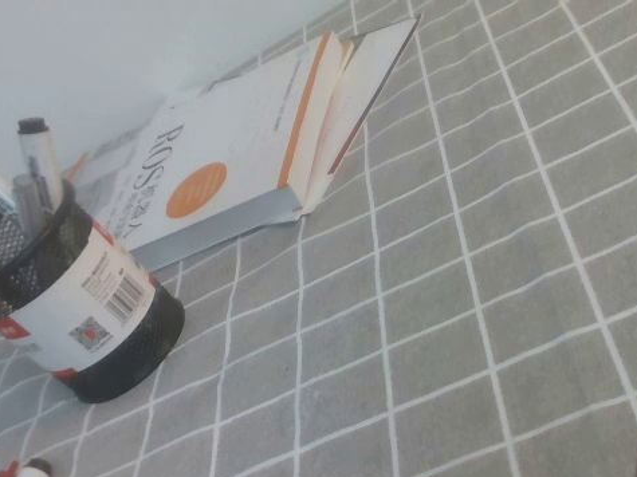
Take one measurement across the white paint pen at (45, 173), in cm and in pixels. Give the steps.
Actual span ≈ 4.9 cm
Edges: (29, 118), (56, 208)
Span in the image = √((56 - 29)² + (208 - 118)²) = 94 px
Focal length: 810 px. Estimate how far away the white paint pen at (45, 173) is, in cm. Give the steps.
Depth = focal length × actual span / span in the image = 810 × 4.9 / 94 = 42.2 cm
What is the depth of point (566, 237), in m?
0.372
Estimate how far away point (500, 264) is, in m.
0.385
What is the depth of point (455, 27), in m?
0.579
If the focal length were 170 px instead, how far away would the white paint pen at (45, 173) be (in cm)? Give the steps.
Depth = focal length × actual span / span in the image = 170 × 4.9 / 94 = 8.9 cm
